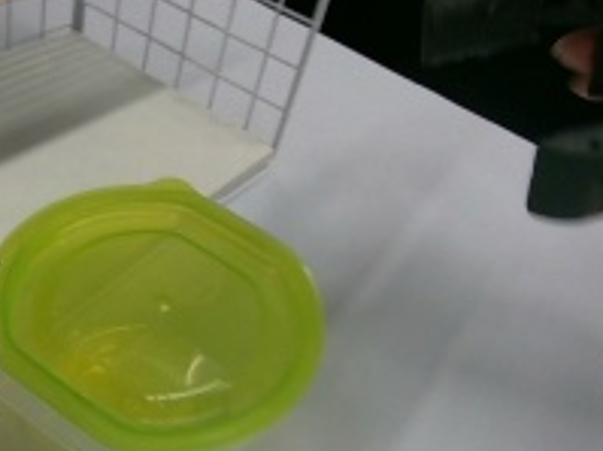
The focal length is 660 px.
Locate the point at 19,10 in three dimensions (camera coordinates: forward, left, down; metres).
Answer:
(0.411, 0.183, -0.140)

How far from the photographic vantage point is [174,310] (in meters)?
0.213

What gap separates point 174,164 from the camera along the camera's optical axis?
1.091 feet

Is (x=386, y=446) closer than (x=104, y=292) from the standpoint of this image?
No

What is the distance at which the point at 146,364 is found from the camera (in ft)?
0.636

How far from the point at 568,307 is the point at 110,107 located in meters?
0.272

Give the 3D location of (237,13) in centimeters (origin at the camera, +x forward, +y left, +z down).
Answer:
(52.5, 5.2, -17.0)

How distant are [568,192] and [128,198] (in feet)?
0.464

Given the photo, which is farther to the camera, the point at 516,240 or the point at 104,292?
the point at 516,240

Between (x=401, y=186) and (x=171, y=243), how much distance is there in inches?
8.40

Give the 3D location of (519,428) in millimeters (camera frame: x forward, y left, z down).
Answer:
(293, -94, 88)

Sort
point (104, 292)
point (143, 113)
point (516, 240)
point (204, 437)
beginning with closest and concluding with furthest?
point (204, 437) < point (104, 292) < point (143, 113) < point (516, 240)

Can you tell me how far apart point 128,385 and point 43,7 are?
12.59 inches

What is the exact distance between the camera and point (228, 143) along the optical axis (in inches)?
14.22

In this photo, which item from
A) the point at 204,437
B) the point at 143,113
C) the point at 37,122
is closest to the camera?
the point at 204,437

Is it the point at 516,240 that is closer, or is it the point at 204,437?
the point at 204,437

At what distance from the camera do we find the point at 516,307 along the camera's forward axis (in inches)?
14.06

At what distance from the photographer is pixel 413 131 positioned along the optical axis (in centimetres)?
46.9

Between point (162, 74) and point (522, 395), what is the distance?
27.8 centimetres

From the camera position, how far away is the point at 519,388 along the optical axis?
0.311 meters

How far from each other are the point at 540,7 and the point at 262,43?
301mm

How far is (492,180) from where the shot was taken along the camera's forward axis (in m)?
0.450

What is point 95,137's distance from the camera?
1.079ft
